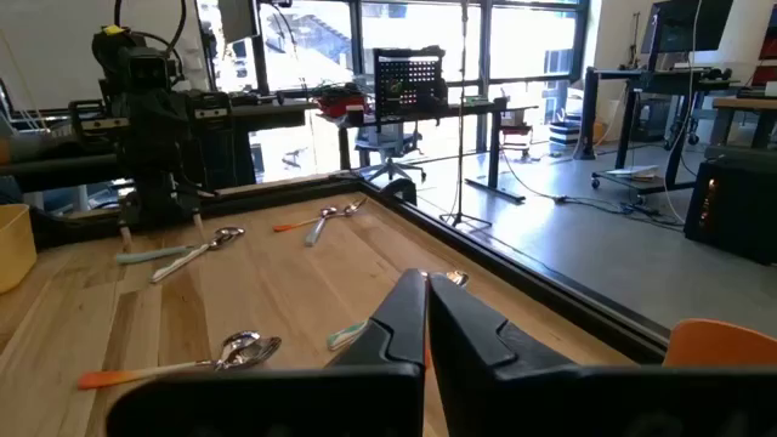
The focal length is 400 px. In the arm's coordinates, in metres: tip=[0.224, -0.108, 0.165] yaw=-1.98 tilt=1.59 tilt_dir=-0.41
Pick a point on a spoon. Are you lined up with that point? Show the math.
Spoon: at (247, 350)
Spot straight below the gripper: below the image
Gap right in the image ≈ -0.151 m
Gap up in the image ≈ 0.203 m
Image right, in the arm's axes = (cos(yaw), sin(yaw)) = (cos(-1.98), sin(-1.98)) = (-0.398, -0.917)
Image up, in the arm's axes = (-sin(yaw), cos(yaw)) = (0.917, -0.398)
Move = gap right × image right + gap up × image up = -0.151 × (-0.398, -0.917) + 0.203 × (0.917, -0.398) = (0.246, 0.058) m
New position = tip + move = (0.224, -0.108) + (0.246, 0.058) = (0.470, -0.050) m
Length of the move = √(0.246² + 0.058²) = 0.253 m
Lined up (within 0.02 m)? 0.253 ≥ 0.02, so no
